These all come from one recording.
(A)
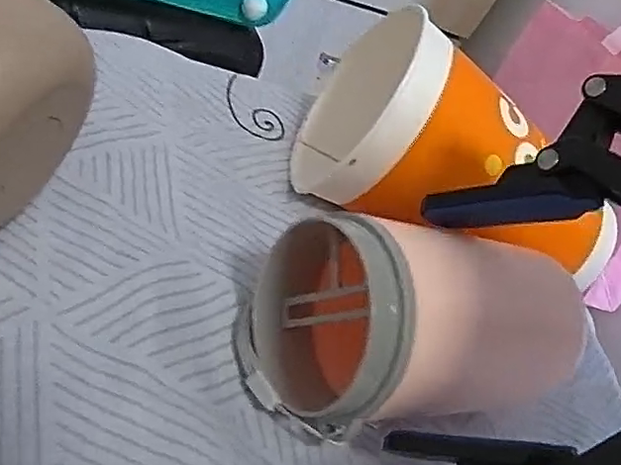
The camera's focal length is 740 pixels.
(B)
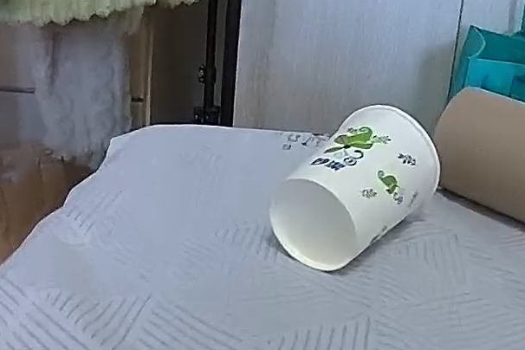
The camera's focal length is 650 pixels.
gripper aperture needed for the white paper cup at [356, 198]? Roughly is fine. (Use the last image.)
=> Side to side, the width of the white paper cup at [356, 198] is about 0.06 m.
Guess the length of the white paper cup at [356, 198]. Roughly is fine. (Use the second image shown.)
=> The longest side of the white paper cup at [356, 198] is approximately 0.10 m.
